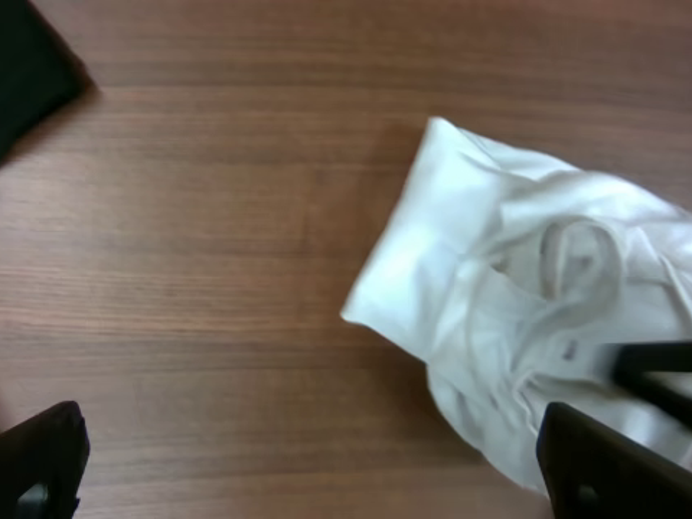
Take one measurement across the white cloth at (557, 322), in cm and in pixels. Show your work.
Physical size ≈ 14.5 cm
Edge pixels: (492, 463), (624, 181)
Size in pixels = √((624 - 492)² + (463 - 181)²) = 311 px
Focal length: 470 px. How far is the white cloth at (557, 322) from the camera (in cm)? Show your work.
Distance = focal length · physical size / size in pixels = 470 · 14.5 / 311 = 21.9 cm
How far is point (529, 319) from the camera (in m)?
0.213
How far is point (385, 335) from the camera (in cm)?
25.9
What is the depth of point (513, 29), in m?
0.277
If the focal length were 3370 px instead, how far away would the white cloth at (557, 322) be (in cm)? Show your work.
Distance = focal length · physical size / size in pixels = 3370 · 14.5 / 311 = 157.1 cm
